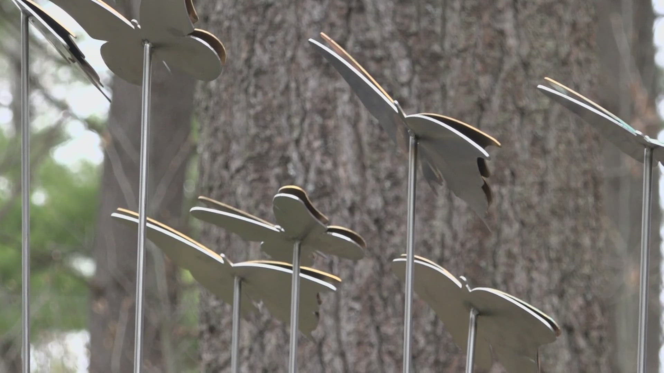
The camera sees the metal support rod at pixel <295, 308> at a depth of 1.3 m.
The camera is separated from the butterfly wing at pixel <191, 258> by 1.4 m.
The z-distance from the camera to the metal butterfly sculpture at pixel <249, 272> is 1.4 m.
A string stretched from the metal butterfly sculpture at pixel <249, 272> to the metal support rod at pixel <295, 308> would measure 0.1 m.
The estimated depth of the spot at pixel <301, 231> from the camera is 1.3 m.
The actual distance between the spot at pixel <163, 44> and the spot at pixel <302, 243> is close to 0.3 m.
